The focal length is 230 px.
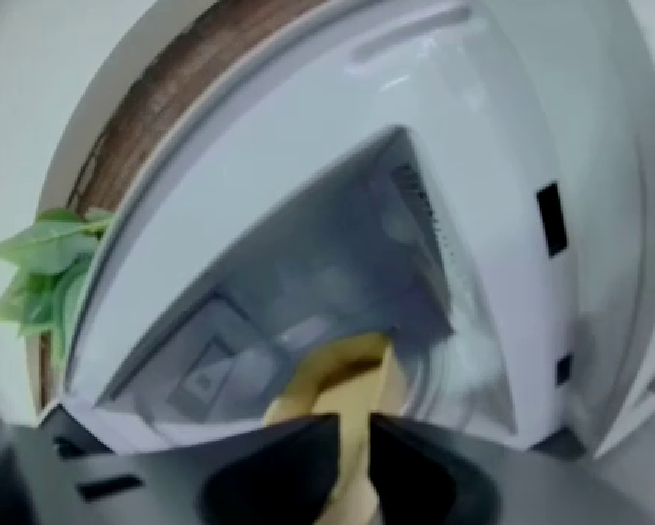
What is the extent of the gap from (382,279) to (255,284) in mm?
198

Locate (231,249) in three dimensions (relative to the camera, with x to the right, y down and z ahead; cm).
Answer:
(-2.9, -0.4, 6.7)

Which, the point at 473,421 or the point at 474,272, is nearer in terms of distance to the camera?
the point at 474,272

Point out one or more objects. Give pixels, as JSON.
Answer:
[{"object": "yellow food container", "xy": [335, 374]}]

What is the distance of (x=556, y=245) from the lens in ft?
0.180

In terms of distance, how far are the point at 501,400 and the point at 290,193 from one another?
0.497ft

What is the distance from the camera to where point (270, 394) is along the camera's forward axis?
0.292 metres

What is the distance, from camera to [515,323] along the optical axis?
0.206 feet

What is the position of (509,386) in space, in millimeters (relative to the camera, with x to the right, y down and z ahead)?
(82, 53, 73)

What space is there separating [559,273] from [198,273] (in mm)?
118

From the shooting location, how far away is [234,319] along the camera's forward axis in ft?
1.172

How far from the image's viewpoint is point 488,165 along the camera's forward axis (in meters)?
0.049

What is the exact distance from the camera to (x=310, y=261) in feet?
1.107

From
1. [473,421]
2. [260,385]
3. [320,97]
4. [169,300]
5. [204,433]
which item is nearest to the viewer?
[320,97]

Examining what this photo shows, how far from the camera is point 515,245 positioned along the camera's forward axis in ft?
0.180

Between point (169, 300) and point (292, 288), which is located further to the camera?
point (292, 288)

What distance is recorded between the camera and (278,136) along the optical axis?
53 millimetres

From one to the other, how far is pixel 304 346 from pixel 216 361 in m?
0.137
